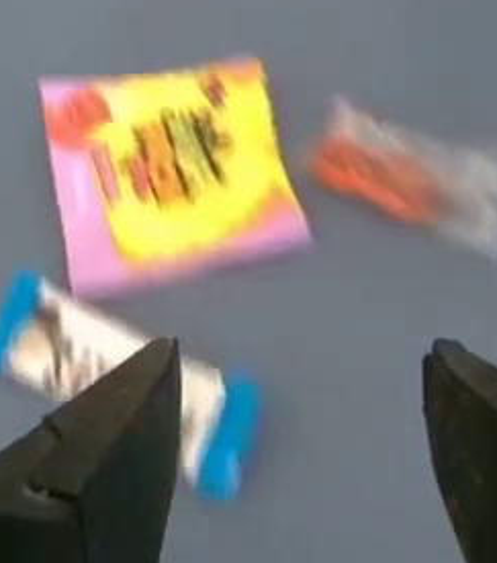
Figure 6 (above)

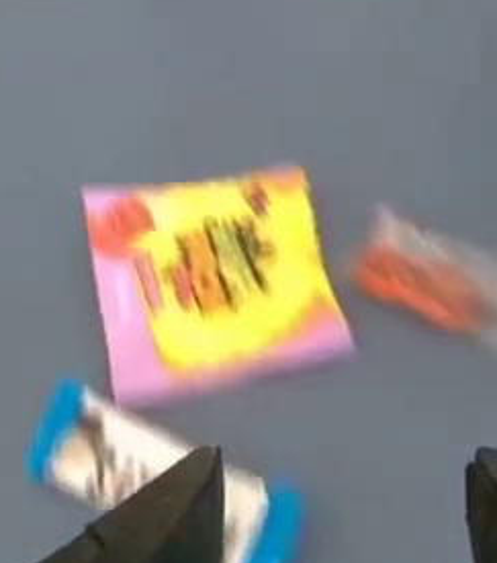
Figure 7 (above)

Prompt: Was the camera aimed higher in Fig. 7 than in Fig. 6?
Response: Yes.

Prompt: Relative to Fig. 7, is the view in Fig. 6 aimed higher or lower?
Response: Lower.

